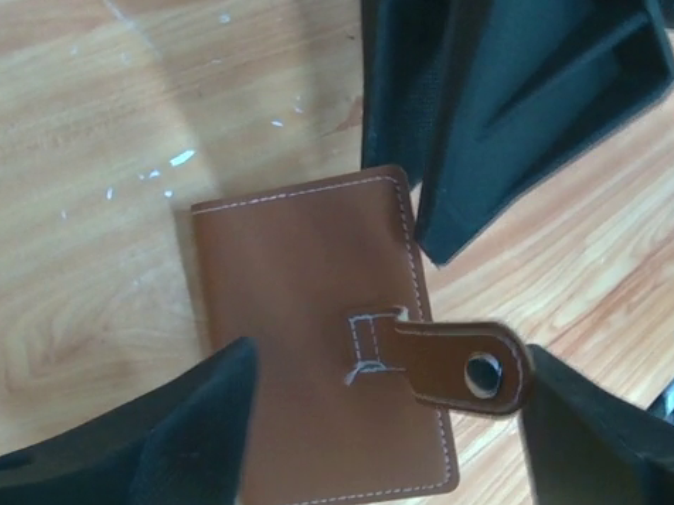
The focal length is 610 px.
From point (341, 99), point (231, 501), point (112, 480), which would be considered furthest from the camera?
point (341, 99)

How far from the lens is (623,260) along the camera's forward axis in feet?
1.043

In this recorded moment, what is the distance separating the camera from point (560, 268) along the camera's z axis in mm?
294

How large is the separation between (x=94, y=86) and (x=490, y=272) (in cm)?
17.3

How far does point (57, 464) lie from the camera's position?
76mm

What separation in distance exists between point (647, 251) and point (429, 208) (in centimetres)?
22.7

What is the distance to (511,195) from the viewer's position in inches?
6.57

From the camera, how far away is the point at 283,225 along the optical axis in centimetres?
19.0

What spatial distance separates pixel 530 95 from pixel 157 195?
12.2 centimetres

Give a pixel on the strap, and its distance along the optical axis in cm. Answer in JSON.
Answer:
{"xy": [459, 367], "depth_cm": 13.4}

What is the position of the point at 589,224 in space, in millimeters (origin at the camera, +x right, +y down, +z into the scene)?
(131, -15, 308)

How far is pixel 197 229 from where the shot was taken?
7.86 inches

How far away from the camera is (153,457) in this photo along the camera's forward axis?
0.086 metres

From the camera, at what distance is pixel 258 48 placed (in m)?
0.229

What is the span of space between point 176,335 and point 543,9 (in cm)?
14.6

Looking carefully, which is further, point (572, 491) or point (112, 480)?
point (572, 491)

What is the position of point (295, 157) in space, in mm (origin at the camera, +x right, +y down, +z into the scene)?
(-15, -35, 231)

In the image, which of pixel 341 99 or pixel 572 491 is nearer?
pixel 572 491
